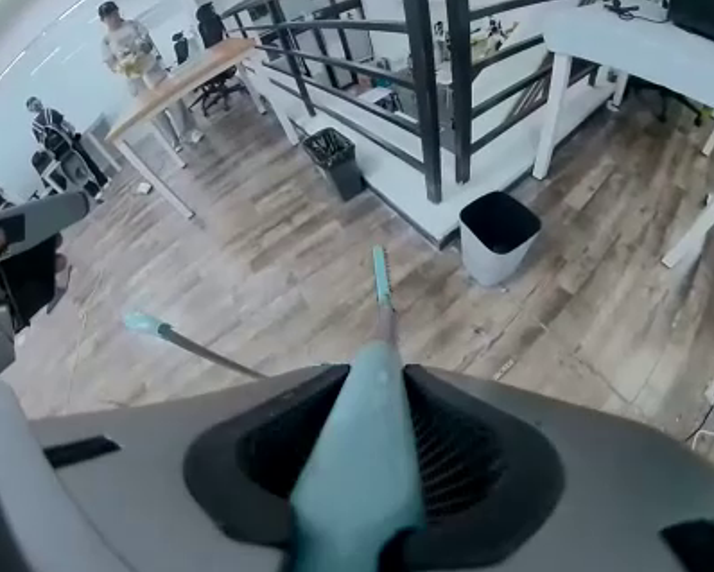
### what depth is the spot at (253, 189) at
5.4 ft

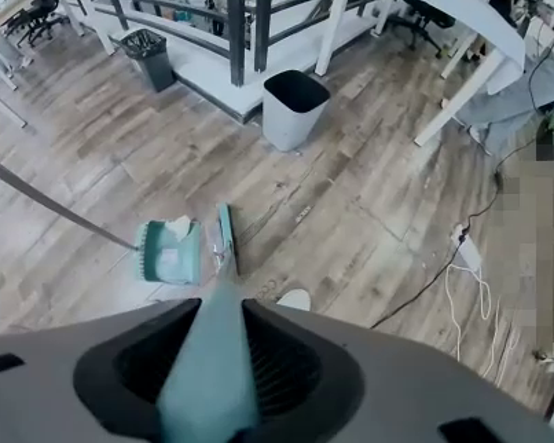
### what depth is the dustpan at (161, 255) at
2.4 ft

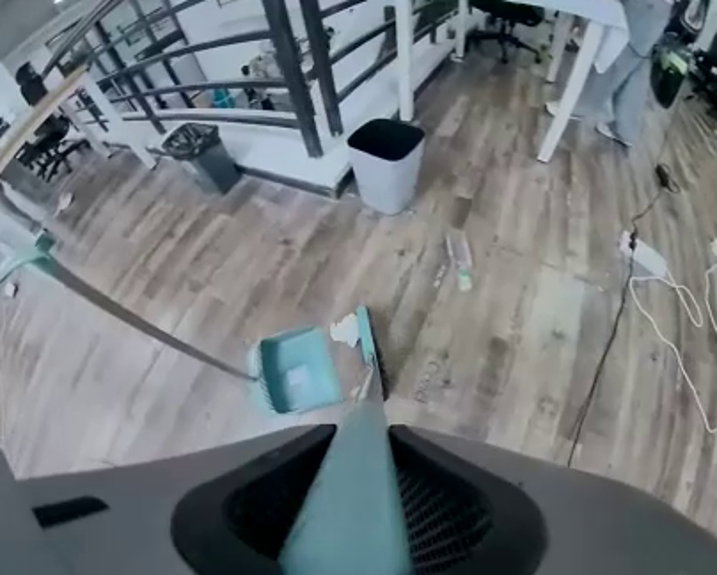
### what depth is the bin at (387, 162) at
2.5 ft

